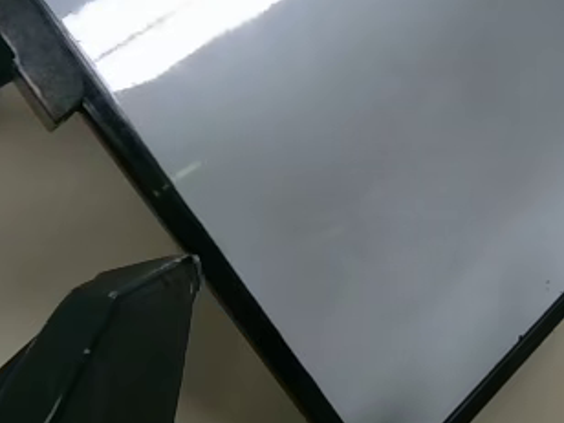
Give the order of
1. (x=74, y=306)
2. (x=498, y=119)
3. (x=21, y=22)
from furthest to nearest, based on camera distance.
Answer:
(x=498, y=119)
(x=21, y=22)
(x=74, y=306)

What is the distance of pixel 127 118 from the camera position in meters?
0.124

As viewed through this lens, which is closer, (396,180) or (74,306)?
(74,306)

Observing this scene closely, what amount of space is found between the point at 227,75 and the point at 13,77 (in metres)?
0.035

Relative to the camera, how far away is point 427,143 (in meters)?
0.146

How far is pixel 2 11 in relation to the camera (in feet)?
0.374

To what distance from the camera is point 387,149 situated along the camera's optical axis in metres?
0.142

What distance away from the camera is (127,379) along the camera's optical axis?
3.10 inches

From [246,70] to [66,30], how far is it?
0.100 feet

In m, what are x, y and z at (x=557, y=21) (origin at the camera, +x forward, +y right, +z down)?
(0.163, 0.065, -0.045)

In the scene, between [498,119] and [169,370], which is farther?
[498,119]

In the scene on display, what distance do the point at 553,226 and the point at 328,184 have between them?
5.6 cm

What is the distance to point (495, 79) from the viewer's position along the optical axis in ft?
0.506

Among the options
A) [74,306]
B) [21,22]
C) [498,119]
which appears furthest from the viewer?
[498,119]

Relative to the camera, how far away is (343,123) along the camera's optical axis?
5.47 inches

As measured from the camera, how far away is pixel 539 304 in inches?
5.91

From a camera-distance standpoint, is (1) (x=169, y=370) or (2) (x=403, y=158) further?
(2) (x=403, y=158)

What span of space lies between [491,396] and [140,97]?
89mm

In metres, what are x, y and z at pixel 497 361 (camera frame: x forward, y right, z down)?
(0.145, 0.044, 0.031)

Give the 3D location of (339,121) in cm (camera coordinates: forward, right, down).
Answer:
(13.9, 1.1, -1.7)

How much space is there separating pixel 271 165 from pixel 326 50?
0.085ft

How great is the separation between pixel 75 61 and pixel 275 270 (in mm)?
48

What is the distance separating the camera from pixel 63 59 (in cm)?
11.8
